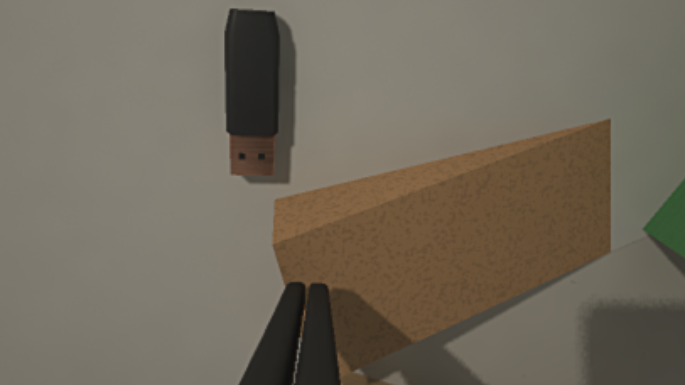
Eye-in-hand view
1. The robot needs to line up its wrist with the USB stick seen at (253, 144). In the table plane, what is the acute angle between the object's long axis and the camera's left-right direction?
approx. 86°
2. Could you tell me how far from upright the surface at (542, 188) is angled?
approx. 76°
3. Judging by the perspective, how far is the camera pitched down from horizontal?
approx. 65°
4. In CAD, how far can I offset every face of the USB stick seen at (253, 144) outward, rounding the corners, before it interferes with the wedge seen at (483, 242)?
approx. 1.0cm
